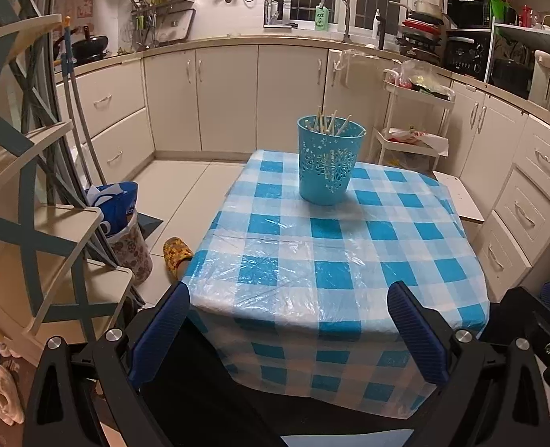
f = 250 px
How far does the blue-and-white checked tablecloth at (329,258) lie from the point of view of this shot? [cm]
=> 39.4cm
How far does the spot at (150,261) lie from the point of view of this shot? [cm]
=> 86.7cm
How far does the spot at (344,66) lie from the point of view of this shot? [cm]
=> 100.4cm
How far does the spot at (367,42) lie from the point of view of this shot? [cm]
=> 134.9cm
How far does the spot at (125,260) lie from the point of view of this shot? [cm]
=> 72.6cm
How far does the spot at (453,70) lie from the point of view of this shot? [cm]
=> 110.5cm
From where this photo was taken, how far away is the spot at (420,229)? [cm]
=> 45.2cm
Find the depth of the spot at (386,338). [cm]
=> 29.7cm
